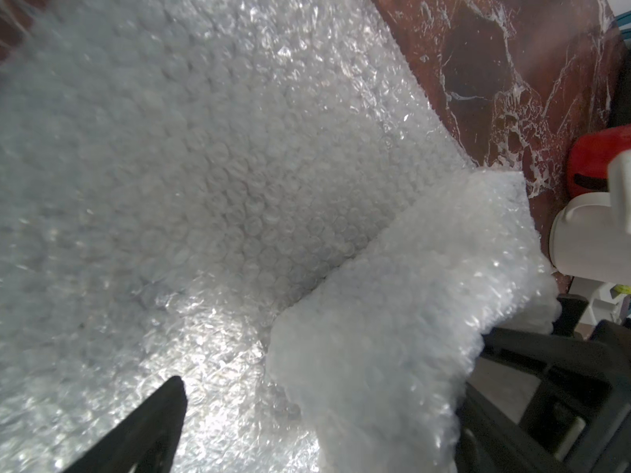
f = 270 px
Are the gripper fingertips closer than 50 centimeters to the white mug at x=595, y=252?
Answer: Yes.
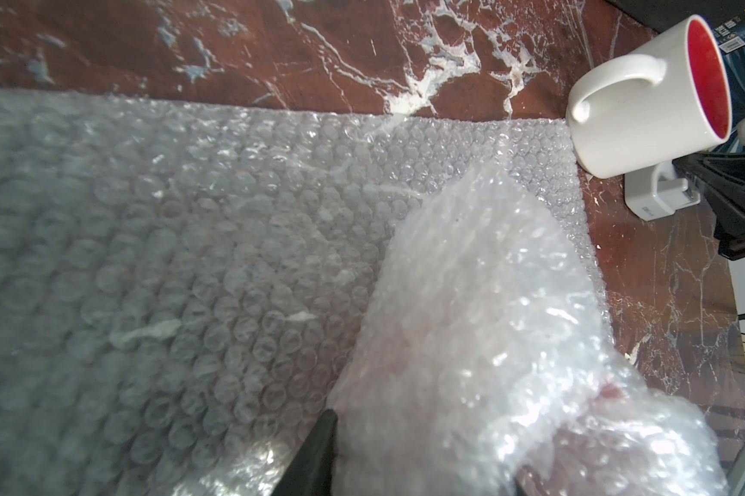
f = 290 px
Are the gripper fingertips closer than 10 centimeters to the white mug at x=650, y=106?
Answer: No.
